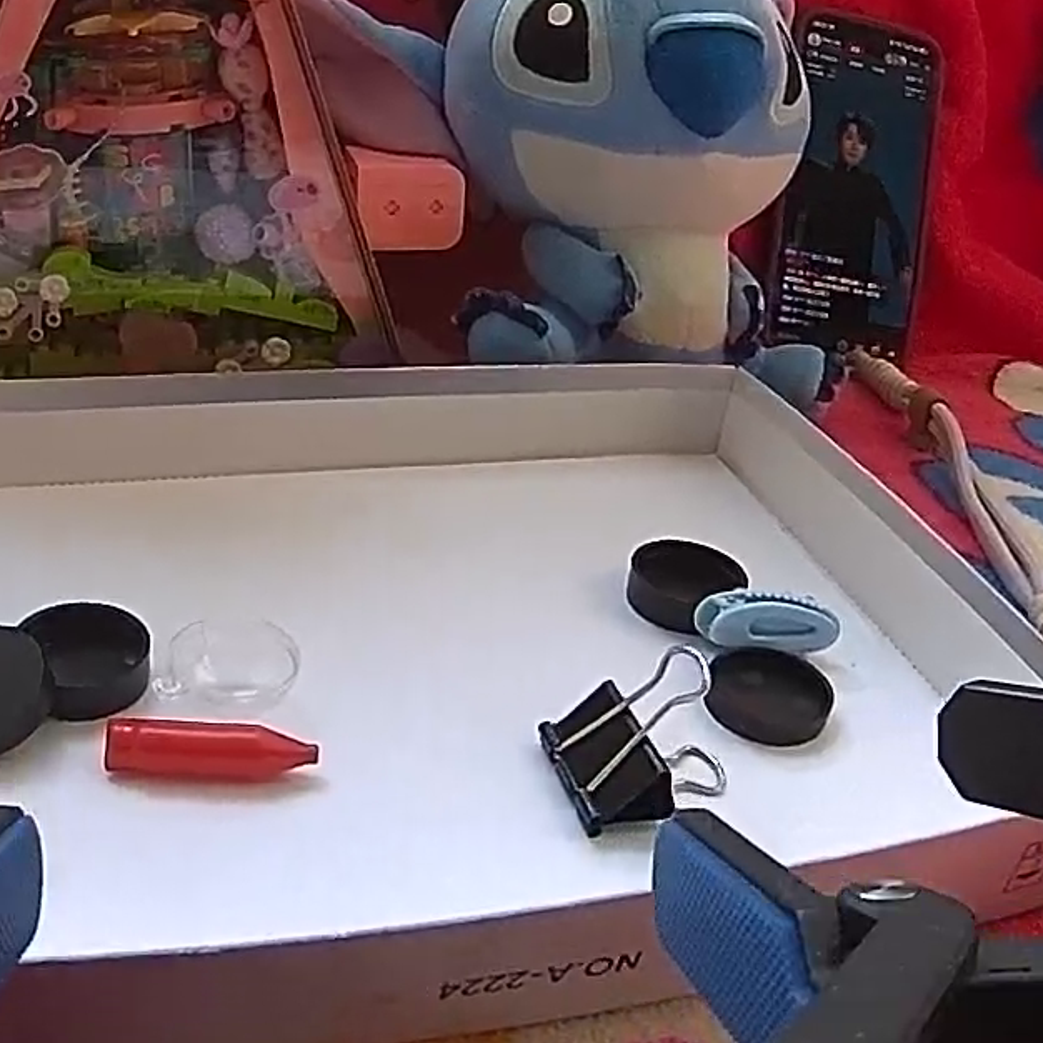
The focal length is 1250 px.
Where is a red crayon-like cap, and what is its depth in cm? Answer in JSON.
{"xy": [209, 753], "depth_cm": 26.2}
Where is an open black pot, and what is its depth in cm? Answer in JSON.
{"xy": [84, 657], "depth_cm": 28.4}
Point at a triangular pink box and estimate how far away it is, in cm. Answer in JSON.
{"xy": [139, 62], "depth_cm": 38.5}
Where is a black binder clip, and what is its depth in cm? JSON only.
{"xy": [613, 753], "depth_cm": 27.0}
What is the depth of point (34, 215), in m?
0.402
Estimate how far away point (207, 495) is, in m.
0.379
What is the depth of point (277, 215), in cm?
40.4
